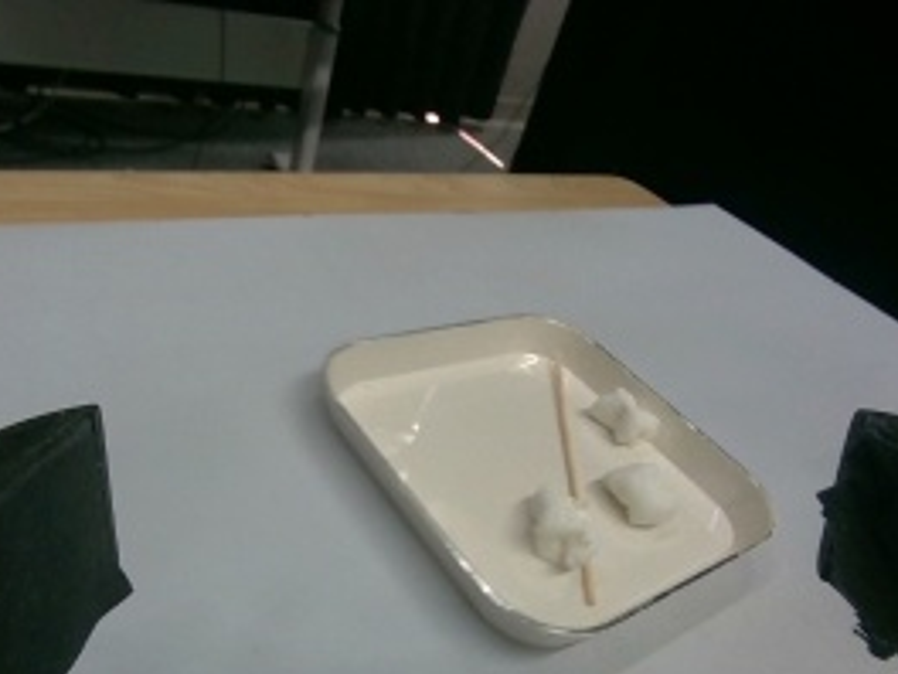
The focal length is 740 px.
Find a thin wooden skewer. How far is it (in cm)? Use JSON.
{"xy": [559, 396], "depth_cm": 34.7}
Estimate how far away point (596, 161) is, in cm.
131.9
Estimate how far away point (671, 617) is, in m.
0.26
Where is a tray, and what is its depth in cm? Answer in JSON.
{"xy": [443, 403], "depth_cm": 32.1}
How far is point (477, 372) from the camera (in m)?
0.34
